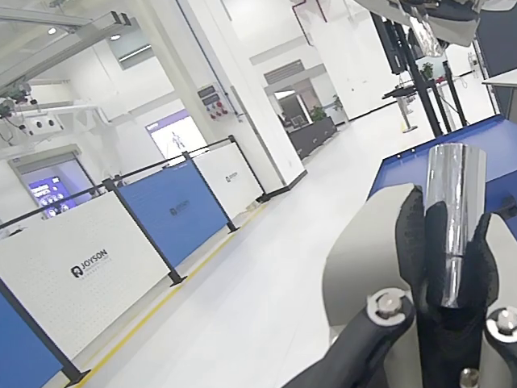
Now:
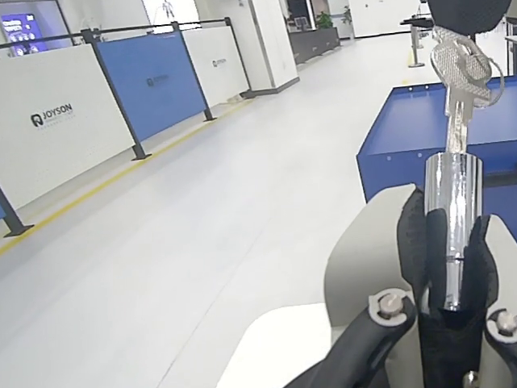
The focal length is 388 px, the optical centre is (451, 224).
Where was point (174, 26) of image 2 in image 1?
[185, 155]
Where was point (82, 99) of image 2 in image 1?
[115, 242]
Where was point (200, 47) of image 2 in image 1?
[211, 167]
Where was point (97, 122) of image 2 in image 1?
[133, 258]
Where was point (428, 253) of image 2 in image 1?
moved
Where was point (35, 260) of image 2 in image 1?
out of view
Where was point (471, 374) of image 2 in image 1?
moved
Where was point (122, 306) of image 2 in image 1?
out of view
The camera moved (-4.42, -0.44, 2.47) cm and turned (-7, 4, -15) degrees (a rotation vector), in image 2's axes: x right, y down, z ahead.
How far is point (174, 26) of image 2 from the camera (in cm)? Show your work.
Same point in image 1: (185, 155)
Lens distortion: too large to triangulate
Depth by eye ≈ 414.7 cm
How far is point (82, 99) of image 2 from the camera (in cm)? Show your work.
Same point in image 1: (115, 242)
Lens distortion: too large to triangulate
Depth by eye ≈ 300.5 cm
